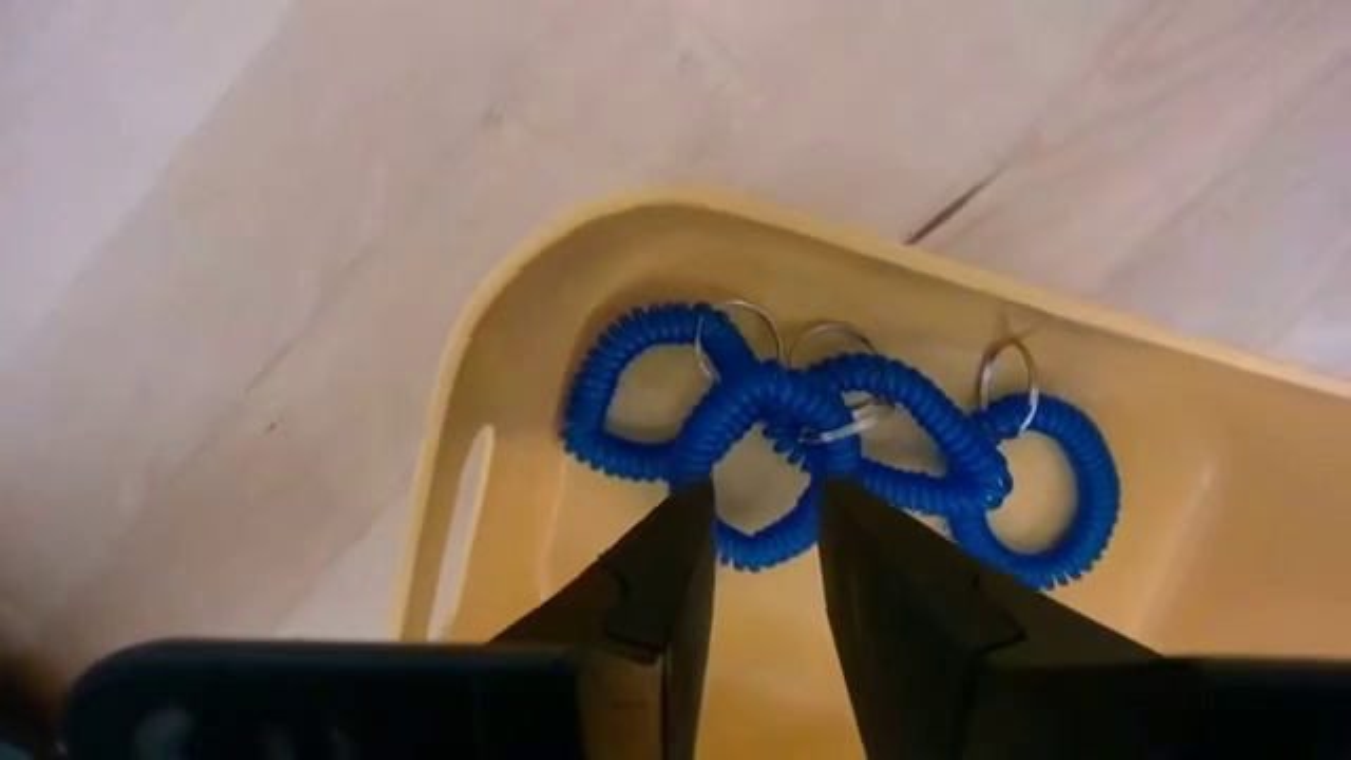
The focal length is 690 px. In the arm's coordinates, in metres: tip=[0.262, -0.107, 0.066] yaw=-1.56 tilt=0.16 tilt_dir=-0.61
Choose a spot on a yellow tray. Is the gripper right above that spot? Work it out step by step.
Yellow tray: pixel (1221, 573)
Going straight down, the gripper lands at: (699, 412)
Offset right in the picture ~ 0.141 m
Offset up in the picture ~ -0.048 m
Picture right, in the arm's axes = (cos(yaw), sin(yaw)) = (cos(-1.56), sin(-1.56)) = (0.011, -1.000)
Picture up, in the arm's axes = (-sin(yaw), cos(yaw)) = (1.000, 0.011)
Move = offset right * picture right + offset up * picture up = 0.141 * (0.011, -1.000) + (-0.048) * (1.000, 0.011) = (-0.046, -0.142) m
Goal = tip + move = (0.262, -0.107) + (-0.046, -0.142) = (0.216, -0.249) m
Length of the move = sqrt((-0.046)**2 + (-0.142)**2) = 0.149 m
Lined up (within 0.02 m)? 0.149 >= 0.02, so no
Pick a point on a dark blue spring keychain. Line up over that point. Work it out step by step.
Dark blue spring keychain: pixel (763, 391)
Going straight down, the gripper lands at: (699, 412)
Offset right in the picture ~ 0.015 m
Offset up in the picture ~ 0.005 m
Picture right, in the arm's axes = (cos(yaw), sin(yaw)) = (cos(-1.56), sin(-1.56)) = (0.011, -1.000)
Picture up, in the arm's axes = (-sin(yaw), cos(yaw)) = (1.000, 0.011)
Move = offset right * picture right + offset up * picture up = 0.015 * (0.011, -1.000) + 0.005 * (1.000, 0.011) = (0.005, -0.015) m
Goal = tip + move = (0.262, -0.107) + (0.005, -0.015) = (0.267, -0.122) m
Length of the move = sqrt(0.005**2 + (-0.015)**2) = 0.016 m
Lined up before the move (within 0.02 m)? 0.016 < 0.02, so yes
